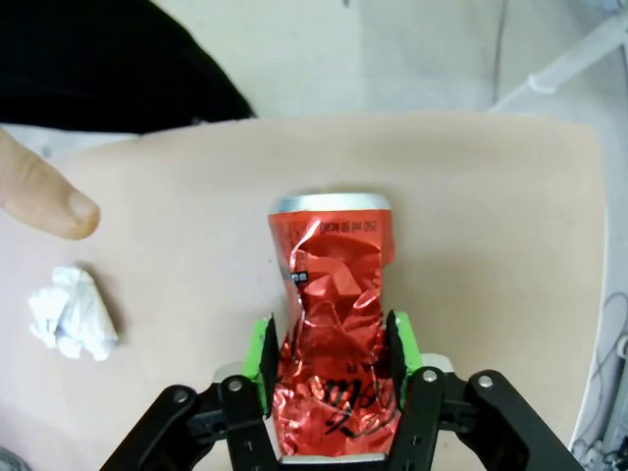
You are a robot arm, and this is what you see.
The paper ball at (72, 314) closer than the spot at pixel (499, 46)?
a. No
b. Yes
b. Yes
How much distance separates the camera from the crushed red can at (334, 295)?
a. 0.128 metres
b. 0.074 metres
a. 0.128 metres
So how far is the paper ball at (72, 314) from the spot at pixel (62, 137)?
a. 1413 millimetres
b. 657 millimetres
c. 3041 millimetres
a. 1413 millimetres
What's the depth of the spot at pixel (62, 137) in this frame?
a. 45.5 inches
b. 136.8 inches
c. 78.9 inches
a. 45.5 inches
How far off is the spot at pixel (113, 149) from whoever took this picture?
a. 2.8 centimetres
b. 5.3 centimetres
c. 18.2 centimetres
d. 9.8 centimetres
c. 18.2 centimetres
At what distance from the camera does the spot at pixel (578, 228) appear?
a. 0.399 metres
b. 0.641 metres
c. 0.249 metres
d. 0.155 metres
d. 0.155 metres
